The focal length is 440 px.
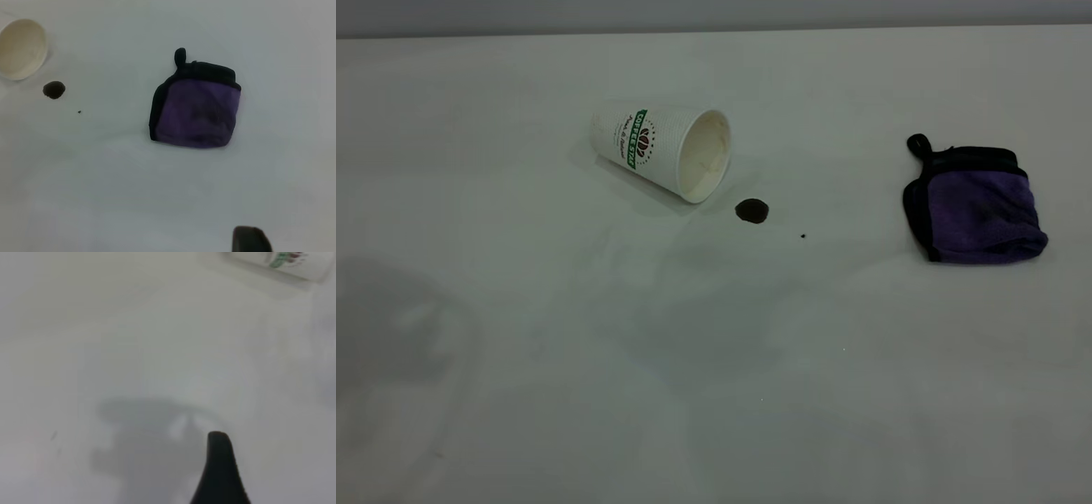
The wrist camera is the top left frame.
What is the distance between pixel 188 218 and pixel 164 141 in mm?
105

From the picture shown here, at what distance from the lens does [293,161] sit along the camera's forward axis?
0.539 meters

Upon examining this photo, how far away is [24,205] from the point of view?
0.508m

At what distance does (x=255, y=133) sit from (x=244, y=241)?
18.11 inches

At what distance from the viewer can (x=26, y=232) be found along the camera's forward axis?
48.9 cm

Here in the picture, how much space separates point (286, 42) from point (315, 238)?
29.6 centimetres

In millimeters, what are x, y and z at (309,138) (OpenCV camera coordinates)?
(175, 16, 557)

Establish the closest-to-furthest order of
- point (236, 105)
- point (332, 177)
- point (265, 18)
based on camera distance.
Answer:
1. point (332, 177)
2. point (236, 105)
3. point (265, 18)

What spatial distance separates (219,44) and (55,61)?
0.241 m

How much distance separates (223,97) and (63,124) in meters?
0.213

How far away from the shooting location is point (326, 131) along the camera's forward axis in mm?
563

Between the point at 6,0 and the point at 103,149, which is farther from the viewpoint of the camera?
the point at 6,0

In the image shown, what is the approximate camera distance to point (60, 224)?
494 millimetres

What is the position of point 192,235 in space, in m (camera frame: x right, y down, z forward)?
(0.027, 0.122, 0.486)

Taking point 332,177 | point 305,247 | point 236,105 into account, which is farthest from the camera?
point 236,105

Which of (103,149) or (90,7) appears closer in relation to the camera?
(103,149)

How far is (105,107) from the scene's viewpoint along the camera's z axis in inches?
23.19

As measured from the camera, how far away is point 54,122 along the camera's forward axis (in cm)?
57.6

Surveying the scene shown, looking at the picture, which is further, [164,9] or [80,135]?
[164,9]

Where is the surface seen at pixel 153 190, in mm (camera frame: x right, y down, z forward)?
(-17, 77, 518)

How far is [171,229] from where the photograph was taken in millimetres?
490

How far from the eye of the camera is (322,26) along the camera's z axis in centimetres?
66.7

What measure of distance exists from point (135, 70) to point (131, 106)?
63 mm
